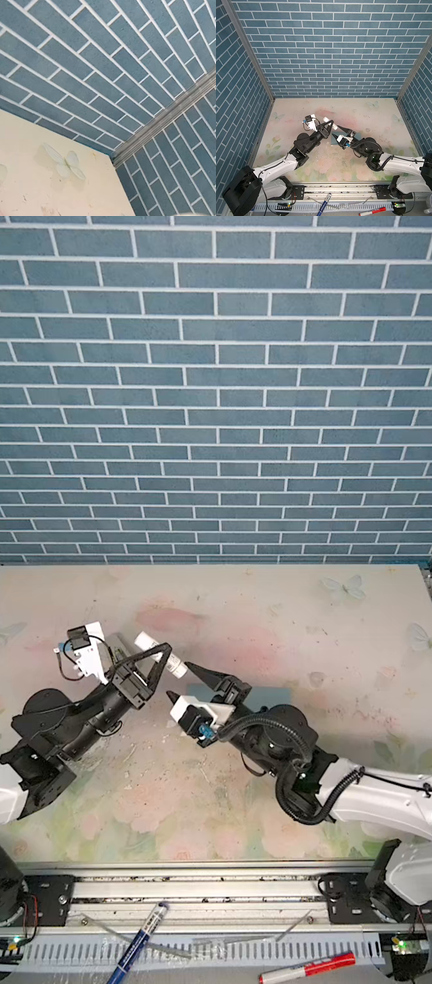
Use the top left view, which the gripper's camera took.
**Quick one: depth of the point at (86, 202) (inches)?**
24.9 in

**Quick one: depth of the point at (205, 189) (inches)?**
28.4 in

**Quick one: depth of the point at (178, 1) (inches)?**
24.3 in

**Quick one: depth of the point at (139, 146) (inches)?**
34.7 in

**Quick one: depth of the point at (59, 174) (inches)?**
24.6 in

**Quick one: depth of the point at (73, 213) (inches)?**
22.6 in

